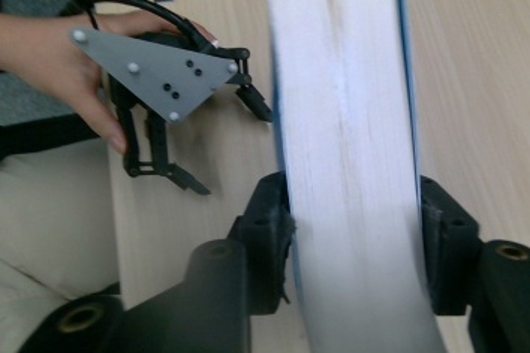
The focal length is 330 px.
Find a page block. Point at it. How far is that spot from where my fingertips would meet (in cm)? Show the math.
Where the fingertips would meet: at (341, 198), depth ≈ 11.2 cm
Page block: at (351, 172), depth ≈ 8.5 cm
Forward = object depth − fingertip depth = 8.5 − 11.2 = -2.7 cm
Right of the fingertips ≈ 0.0 cm
Down from the fingertips ≈ -0.8 cm
Straight-line distance = √(forward² + right² + down²) = √((-2.7)² + 0.0² + (-0.8)²) = 2.8 cm
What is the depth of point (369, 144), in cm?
8.5
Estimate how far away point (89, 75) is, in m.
0.238
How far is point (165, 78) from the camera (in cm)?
20.3
